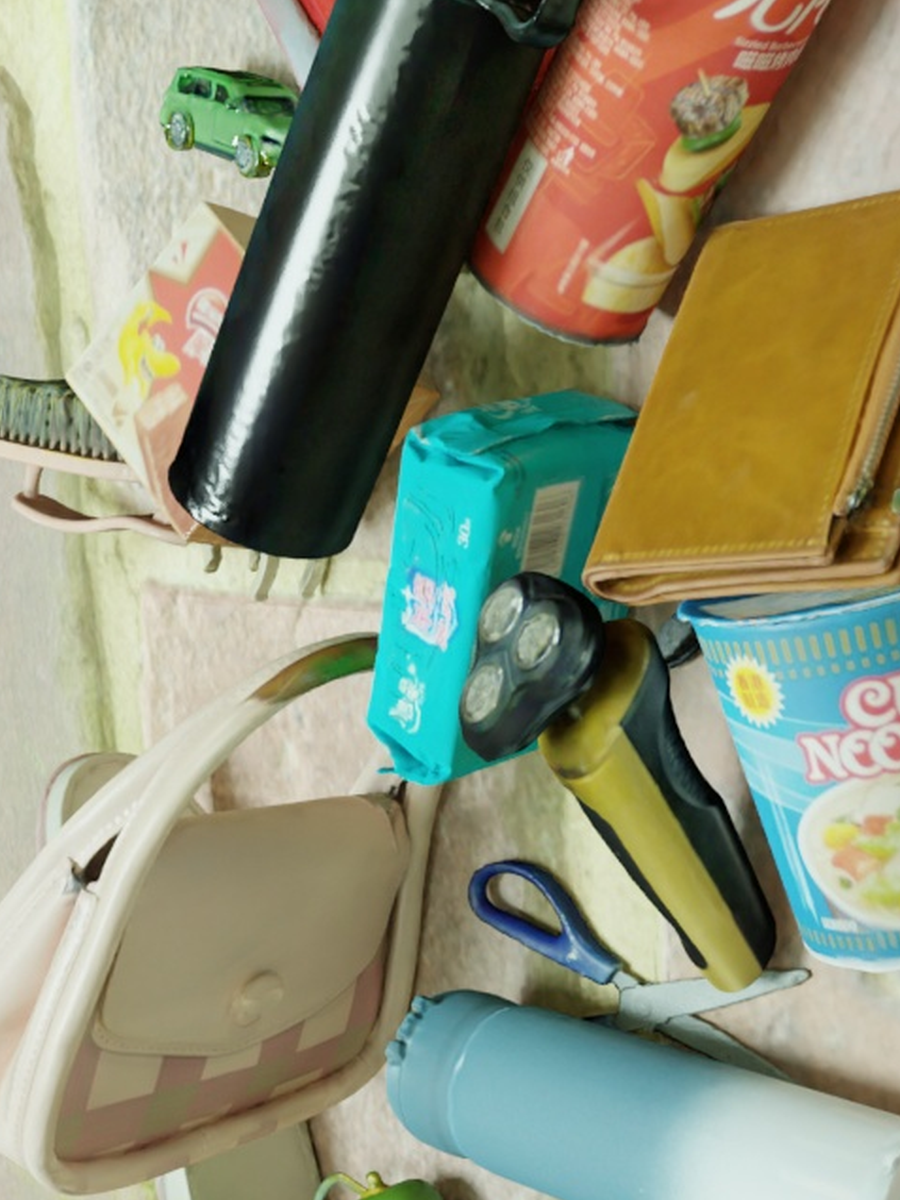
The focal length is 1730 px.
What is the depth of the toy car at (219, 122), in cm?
71.0
